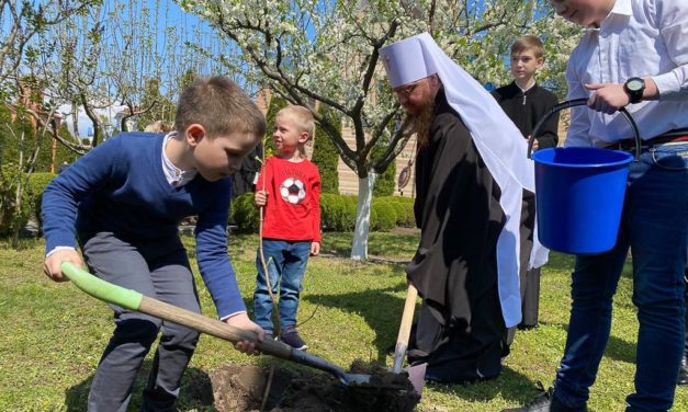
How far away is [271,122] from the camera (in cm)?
1642

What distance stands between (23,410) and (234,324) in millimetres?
1114

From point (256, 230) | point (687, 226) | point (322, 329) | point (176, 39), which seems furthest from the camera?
point (176, 39)

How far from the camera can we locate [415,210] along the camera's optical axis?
12.1 feet

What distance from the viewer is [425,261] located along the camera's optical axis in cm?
342

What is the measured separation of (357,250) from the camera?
9484 millimetres

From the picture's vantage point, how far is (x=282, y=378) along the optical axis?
10.5 feet

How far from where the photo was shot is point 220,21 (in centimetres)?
761

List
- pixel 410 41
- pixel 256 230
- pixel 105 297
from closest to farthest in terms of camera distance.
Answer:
1. pixel 105 297
2. pixel 410 41
3. pixel 256 230

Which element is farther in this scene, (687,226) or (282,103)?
(282,103)

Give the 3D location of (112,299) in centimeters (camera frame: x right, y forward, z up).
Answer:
(-76, 202, -31)

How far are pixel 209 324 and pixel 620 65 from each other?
1.97 metres

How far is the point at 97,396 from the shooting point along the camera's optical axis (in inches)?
94.0

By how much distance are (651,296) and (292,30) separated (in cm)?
613

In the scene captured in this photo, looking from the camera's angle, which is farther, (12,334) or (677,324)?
(12,334)

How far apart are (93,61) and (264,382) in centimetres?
914

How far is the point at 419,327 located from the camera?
12.2 feet

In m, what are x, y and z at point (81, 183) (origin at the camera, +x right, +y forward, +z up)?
(-1.00, 2.34, 0.09)

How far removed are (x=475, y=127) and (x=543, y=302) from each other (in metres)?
3.39

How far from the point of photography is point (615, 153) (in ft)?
7.98

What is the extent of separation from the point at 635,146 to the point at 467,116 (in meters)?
1.10

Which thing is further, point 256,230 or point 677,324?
point 256,230

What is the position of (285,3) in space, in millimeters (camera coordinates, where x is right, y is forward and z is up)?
(-727, 7637, 2529)
